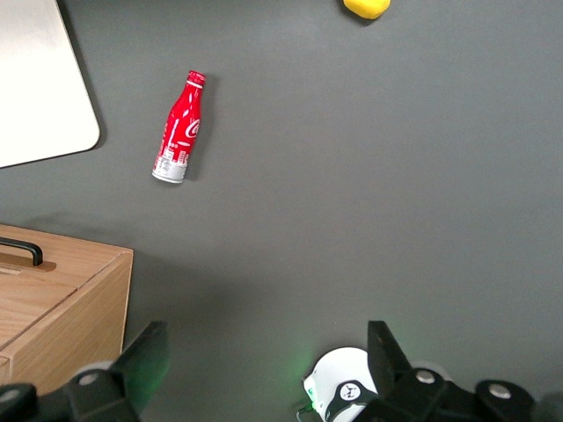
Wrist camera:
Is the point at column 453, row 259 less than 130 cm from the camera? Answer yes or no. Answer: yes
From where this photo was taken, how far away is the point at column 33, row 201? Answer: 62.4 cm
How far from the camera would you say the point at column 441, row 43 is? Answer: 58.7 cm
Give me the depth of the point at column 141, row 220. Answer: 64.0 cm
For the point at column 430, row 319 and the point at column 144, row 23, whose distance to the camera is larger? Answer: the point at column 430, row 319
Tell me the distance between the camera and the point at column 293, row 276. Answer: 67.6 cm
